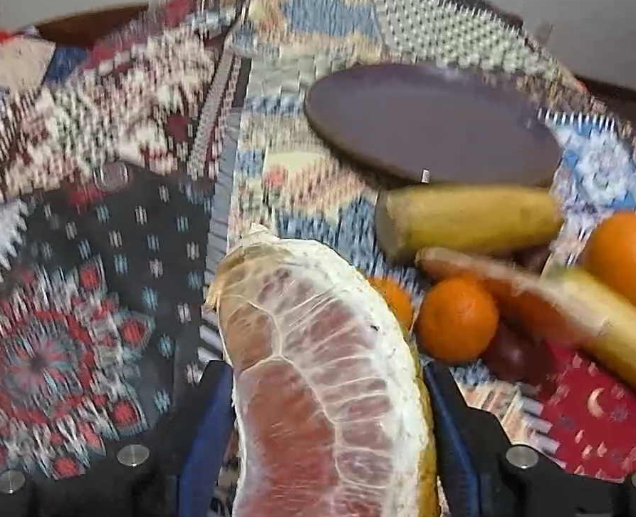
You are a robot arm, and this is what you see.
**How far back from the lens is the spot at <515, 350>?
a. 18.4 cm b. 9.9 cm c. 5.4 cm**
a

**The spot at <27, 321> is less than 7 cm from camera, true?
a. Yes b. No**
b

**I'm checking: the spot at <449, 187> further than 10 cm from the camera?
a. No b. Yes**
b

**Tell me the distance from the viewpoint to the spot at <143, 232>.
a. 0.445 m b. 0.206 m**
b

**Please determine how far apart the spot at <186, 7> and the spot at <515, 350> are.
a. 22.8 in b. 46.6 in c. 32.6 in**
a

